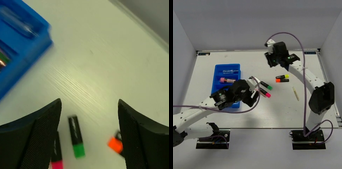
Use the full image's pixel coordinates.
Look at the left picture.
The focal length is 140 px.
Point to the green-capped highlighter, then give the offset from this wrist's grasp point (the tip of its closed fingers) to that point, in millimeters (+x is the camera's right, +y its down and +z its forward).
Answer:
(76, 135), offset (-26, 109, 196)

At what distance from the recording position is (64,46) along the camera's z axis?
0.389 metres

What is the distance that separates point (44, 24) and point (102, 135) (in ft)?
0.989

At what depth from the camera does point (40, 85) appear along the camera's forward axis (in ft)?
1.209

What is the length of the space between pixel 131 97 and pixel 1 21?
40.6 centimetres

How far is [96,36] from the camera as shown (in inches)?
15.86

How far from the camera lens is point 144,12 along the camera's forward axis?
0.416 m

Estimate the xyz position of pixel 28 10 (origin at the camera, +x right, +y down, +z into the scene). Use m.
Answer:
(-0.122, -0.159, 0.308)

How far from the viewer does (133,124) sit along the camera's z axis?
0.085m

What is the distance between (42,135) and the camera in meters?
0.099

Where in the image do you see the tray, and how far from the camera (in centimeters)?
(35,45), 30.1 centimeters

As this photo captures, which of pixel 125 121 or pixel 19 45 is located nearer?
pixel 125 121

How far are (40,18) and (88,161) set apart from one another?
1.182 feet

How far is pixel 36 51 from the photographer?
327 millimetres

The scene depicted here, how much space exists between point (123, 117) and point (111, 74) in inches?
11.21

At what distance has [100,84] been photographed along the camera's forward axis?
1.256 ft

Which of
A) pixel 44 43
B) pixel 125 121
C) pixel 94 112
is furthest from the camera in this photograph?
pixel 94 112

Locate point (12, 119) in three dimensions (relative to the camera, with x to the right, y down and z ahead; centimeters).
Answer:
(-17.8, 8.6, 35.2)

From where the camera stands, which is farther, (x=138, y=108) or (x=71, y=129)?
(x=138, y=108)

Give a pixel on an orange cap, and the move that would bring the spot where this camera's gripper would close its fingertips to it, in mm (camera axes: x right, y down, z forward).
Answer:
(115,144), offset (76, 138, 201)
